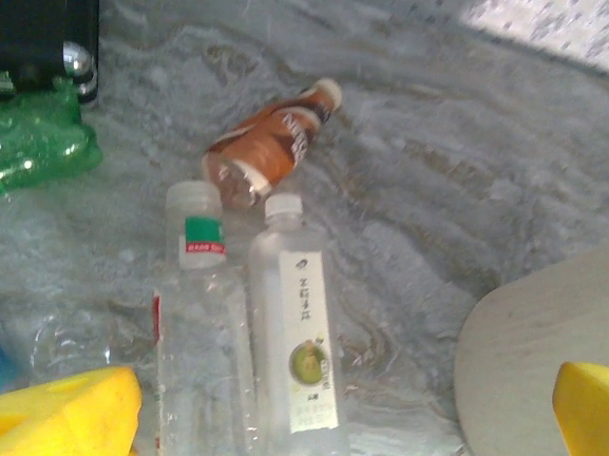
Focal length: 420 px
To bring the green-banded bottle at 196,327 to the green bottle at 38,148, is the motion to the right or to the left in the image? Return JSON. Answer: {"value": "left"}
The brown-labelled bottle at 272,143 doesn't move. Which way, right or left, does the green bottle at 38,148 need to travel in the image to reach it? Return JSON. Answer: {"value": "right"}
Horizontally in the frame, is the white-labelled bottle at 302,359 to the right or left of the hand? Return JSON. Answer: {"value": "left"}
